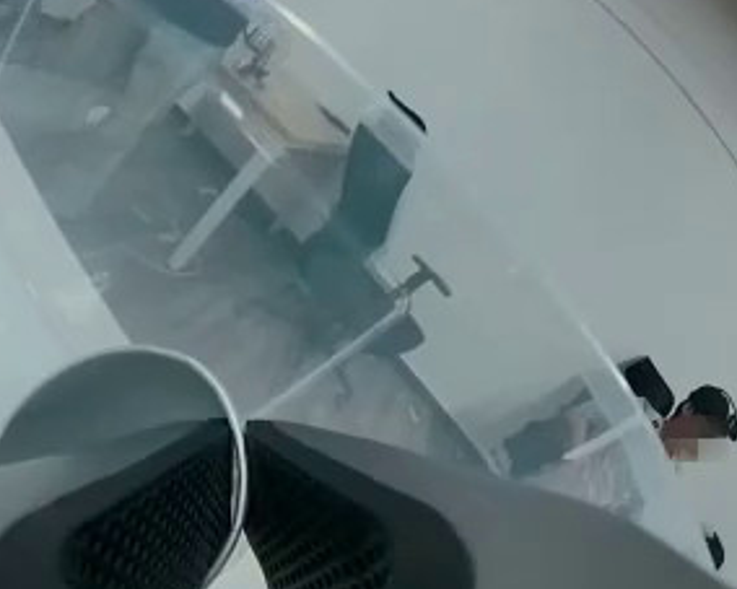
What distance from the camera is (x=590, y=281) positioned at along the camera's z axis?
2051 mm

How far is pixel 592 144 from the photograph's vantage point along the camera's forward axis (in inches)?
72.42

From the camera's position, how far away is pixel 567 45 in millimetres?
1696

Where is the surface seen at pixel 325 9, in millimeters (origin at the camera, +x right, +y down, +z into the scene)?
(-150, -1549, 1810)

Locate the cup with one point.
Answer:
(102,419)

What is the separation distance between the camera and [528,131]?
1883 mm

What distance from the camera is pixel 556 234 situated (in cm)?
202.1

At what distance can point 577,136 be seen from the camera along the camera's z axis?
184.2 cm

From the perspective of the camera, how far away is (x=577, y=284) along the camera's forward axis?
2072 millimetres

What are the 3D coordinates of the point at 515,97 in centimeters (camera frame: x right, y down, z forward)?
(77.3, -93.4, 183.6)

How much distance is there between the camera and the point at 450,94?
74.36 inches
